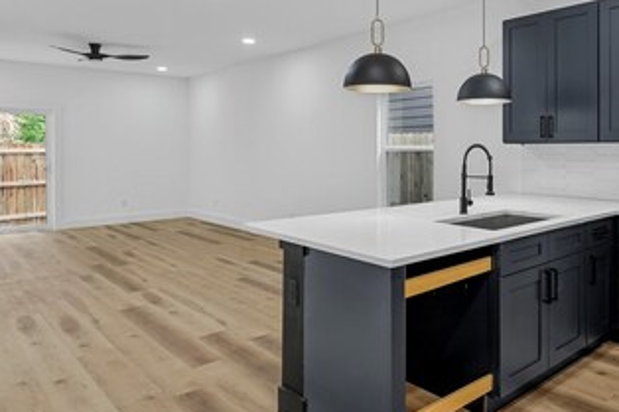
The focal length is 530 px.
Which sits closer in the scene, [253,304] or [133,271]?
[253,304]

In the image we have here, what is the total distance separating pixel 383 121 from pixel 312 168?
1.48 metres

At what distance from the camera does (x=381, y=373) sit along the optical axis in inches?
87.3

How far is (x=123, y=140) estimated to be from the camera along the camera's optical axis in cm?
992

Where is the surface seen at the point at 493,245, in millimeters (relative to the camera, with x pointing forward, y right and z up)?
(2570, 937, -193)

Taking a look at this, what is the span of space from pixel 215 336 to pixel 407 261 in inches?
92.3

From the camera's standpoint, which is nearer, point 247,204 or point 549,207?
point 549,207

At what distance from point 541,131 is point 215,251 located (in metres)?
4.47

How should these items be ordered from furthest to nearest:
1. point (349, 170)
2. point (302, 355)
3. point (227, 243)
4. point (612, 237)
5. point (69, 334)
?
point (227, 243), point (349, 170), point (69, 334), point (612, 237), point (302, 355)

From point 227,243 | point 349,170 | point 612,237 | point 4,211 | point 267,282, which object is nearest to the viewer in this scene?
point 612,237

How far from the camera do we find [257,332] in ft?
13.5

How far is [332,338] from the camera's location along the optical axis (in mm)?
2505

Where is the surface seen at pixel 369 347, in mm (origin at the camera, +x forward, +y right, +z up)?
(2277, 274, -582)

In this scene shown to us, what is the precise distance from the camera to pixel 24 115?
943 cm

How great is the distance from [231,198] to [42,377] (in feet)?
18.7

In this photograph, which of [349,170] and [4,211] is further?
[4,211]

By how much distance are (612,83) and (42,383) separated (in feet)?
13.6

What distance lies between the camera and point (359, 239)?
96.1 inches

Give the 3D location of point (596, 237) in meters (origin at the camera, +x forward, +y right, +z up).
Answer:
(3.21, 1.87, -0.20)

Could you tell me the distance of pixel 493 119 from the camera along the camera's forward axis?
15.2ft

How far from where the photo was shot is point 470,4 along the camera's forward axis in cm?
479

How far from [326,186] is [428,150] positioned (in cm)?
181

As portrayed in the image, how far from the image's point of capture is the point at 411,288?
7.36ft
